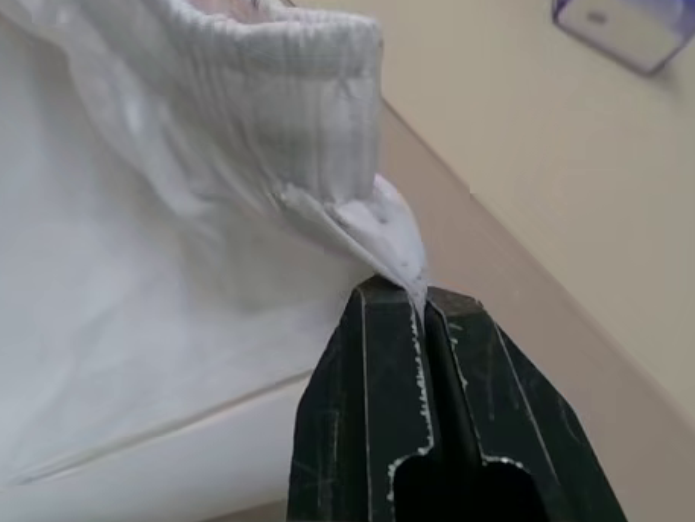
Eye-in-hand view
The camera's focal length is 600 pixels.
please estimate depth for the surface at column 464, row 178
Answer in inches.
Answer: Roughly 12.7 in from the viewpoint.
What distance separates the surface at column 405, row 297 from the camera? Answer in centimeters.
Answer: The surface at column 405, row 297 sits about 7.9 cm away.
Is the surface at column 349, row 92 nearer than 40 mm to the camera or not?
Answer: no
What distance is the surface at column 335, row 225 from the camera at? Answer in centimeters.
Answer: Estimated at 8.4 cm.
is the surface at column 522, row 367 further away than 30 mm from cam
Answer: yes
